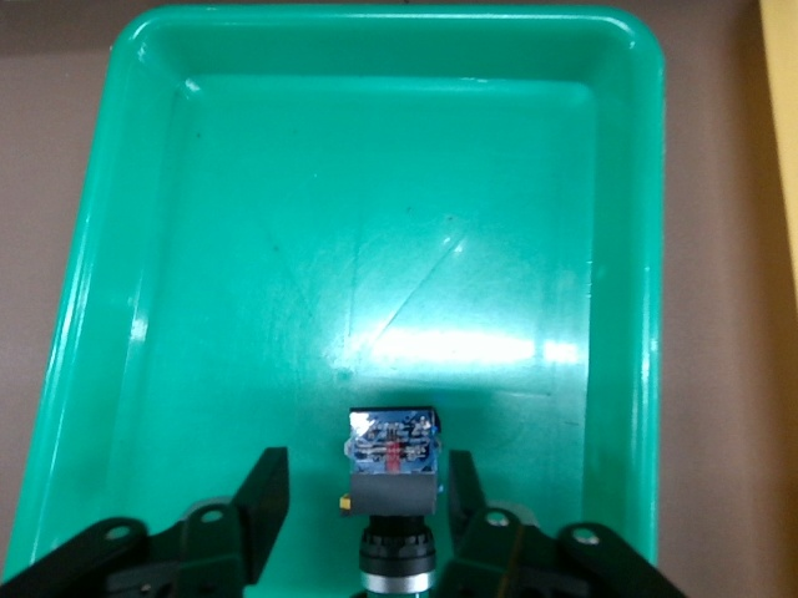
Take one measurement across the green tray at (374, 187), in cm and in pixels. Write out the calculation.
Real size ≈ 24.6 cm
Opposite edges: (64, 295), (660, 306)
Apparent size = √((660 − 64)² + (306 − 295)²) = 596 px
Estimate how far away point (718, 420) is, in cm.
19.8
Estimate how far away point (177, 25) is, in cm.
22.8
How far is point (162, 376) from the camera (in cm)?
22.6
